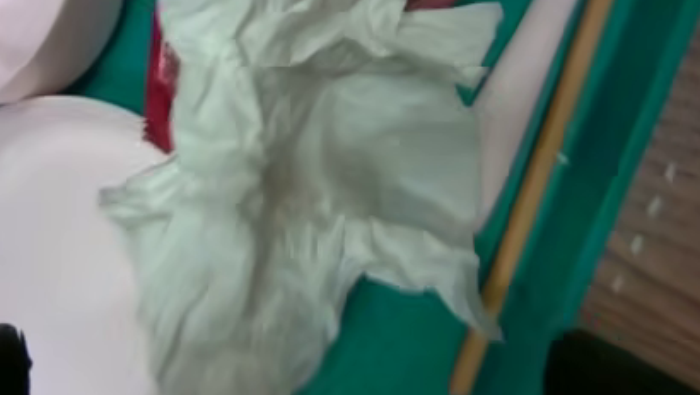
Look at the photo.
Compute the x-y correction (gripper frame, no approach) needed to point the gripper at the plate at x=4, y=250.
Left: 12 centimeters / down: 7 centimeters
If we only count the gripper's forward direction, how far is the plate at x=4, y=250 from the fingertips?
~13 centimeters
